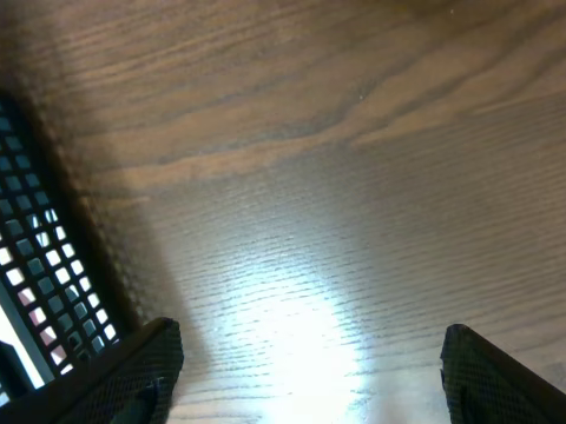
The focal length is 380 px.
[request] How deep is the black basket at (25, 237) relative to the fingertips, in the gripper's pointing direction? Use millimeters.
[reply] About 118 millimeters.
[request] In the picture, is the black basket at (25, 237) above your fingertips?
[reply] Yes.
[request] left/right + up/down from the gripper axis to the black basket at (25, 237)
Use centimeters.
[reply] Shift 16.3 centimeters to the left and 3.3 centimeters down.
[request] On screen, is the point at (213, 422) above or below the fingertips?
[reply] The point at (213, 422) appears below the fingertips in the photo.
